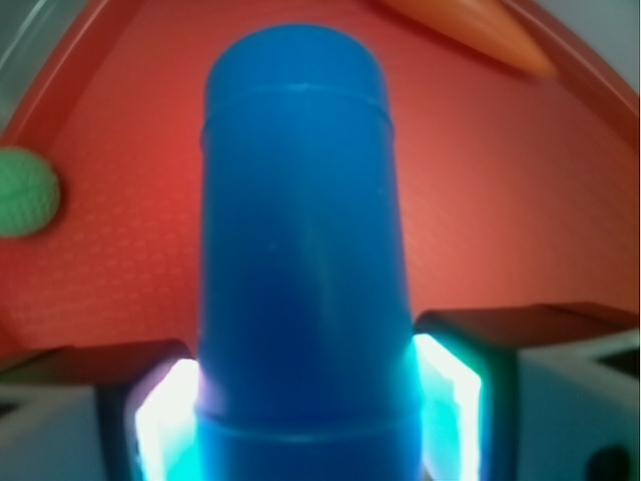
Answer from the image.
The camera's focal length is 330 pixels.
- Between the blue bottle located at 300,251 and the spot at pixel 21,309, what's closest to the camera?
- the blue bottle located at 300,251
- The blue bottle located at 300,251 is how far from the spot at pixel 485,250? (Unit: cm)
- My estimate is 11.3 cm.
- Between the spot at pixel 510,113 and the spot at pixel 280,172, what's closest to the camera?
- That would be the spot at pixel 280,172.
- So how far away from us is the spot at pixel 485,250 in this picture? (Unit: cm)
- Depth: 14.5 cm.
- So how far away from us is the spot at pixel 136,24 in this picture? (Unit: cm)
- Maybe 15.4 cm.
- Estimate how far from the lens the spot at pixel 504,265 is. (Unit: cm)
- 14.5 cm from the camera.
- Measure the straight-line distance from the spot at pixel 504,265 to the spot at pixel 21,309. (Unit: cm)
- About 23.9 cm apart.
